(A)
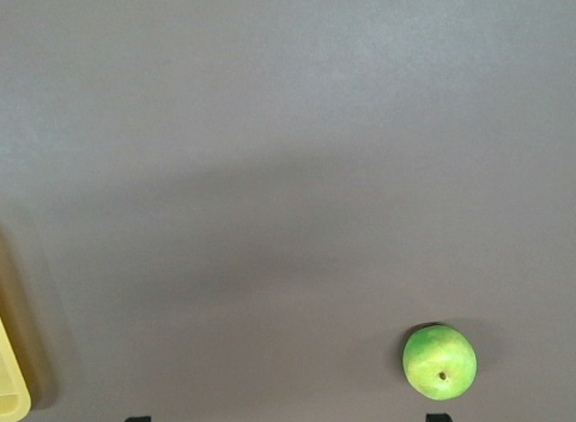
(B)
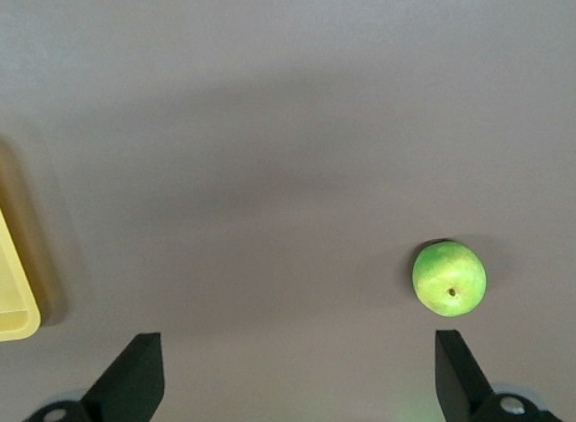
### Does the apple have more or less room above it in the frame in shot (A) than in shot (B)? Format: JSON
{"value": "more"}

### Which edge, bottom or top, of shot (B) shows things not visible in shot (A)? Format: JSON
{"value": "bottom"}

